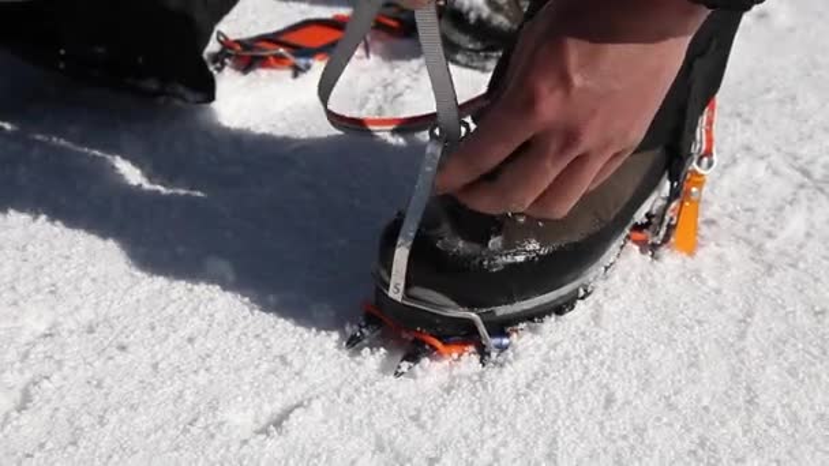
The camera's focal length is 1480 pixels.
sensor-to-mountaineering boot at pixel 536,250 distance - 91.0 centimeters
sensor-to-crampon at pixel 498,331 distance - 92.5 centimeters
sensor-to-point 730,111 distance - 122.2 centimeters
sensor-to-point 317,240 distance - 103.0 centimeters
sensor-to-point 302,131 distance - 119.0 centimeters
